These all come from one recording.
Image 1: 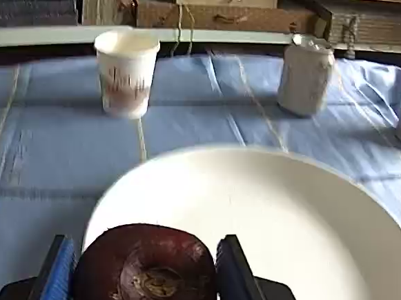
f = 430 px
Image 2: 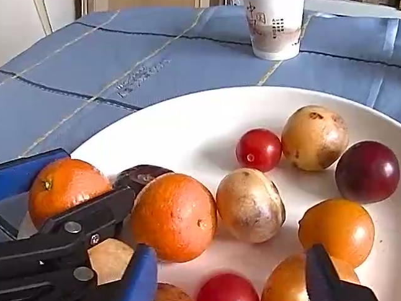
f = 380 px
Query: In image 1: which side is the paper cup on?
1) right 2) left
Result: 2
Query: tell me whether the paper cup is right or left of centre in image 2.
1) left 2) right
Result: 2
